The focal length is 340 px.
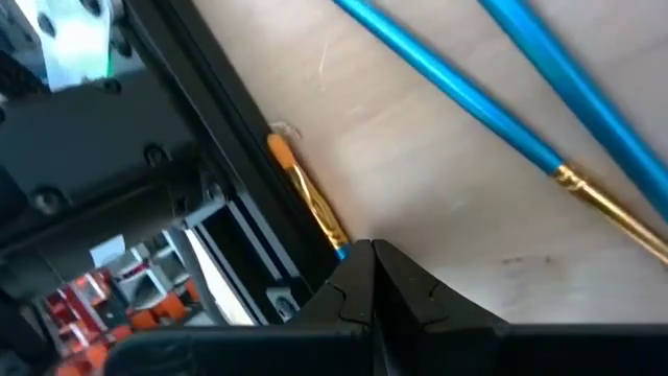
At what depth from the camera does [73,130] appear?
80 mm

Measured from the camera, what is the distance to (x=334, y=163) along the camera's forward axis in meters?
0.108

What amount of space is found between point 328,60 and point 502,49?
4.4 cm

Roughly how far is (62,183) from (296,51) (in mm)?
67

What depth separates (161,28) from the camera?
101 mm

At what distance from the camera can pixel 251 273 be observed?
140 millimetres

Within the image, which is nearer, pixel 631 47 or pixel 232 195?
pixel 631 47

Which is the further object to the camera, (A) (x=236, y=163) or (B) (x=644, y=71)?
(A) (x=236, y=163)

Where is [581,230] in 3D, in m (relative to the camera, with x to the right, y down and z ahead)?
(0.052, 0.008, 0.071)

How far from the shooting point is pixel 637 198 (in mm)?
62

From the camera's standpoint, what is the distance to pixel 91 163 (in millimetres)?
82

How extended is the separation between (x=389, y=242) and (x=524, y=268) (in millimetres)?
37

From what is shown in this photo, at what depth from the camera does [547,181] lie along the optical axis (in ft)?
0.231

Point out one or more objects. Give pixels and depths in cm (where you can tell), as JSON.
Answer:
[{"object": "thin blue-handled brush", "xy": [308, 198], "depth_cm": 11.2}, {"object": "blue handle", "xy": [341, 249]}]

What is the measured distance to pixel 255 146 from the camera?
11.0cm

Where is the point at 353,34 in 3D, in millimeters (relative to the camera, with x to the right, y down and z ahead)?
(4, -39, 83)

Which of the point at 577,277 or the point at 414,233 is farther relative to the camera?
the point at 414,233

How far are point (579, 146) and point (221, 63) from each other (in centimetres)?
10.4
